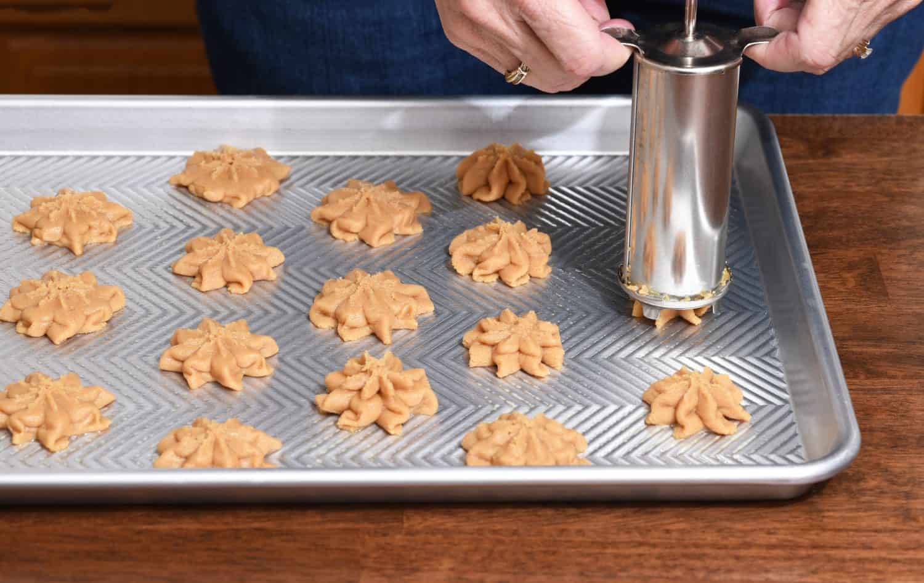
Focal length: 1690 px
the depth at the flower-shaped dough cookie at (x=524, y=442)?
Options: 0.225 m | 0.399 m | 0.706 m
0.706 m
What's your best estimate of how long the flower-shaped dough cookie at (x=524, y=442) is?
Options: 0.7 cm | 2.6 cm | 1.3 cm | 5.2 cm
5.2 cm
